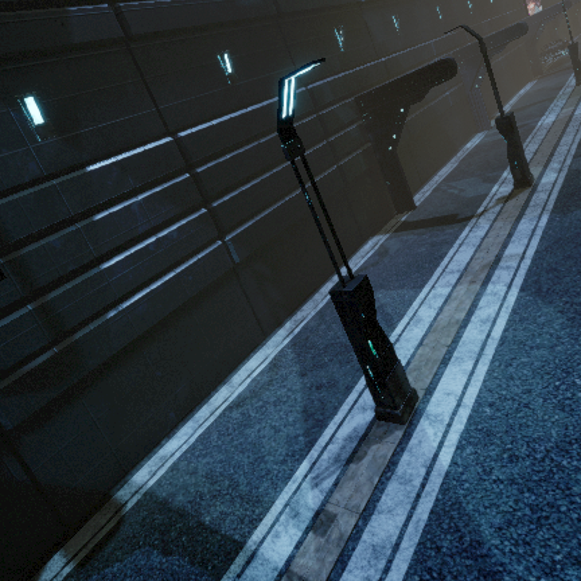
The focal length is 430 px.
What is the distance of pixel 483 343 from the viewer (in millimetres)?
8394

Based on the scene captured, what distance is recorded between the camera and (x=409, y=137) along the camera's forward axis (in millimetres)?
19069

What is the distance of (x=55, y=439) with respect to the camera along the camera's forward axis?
8.09m

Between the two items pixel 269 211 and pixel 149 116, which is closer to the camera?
pixel 149 116

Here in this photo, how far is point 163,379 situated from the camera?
975 cm

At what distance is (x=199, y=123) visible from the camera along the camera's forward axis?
10967 mm

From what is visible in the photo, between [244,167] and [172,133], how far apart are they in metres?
2.13

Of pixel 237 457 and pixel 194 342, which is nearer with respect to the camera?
pixel 237 457

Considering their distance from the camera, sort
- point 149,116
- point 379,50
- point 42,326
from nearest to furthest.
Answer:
point 42,326
point 149,116
point 379,50

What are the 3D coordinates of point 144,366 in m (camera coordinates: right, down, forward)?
(-3.18, 1.59, 9.42)

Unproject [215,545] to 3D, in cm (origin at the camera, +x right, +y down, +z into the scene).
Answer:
(-112, 368, 678)

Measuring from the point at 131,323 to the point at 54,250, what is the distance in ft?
6.98

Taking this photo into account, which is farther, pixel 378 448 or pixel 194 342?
pixel 194 342

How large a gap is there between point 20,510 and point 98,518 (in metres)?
1.34

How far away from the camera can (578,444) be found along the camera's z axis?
5958 mm

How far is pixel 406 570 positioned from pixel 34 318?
687cm

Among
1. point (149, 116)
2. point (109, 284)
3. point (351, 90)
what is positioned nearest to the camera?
point (109, 284)

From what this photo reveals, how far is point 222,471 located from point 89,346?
343 cm

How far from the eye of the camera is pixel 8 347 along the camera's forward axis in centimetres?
733

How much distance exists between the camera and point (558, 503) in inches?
214

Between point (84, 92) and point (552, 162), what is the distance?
51.6ft

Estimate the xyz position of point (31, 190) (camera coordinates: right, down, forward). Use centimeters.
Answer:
(-485, -188, 761)

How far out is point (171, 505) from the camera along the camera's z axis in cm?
789
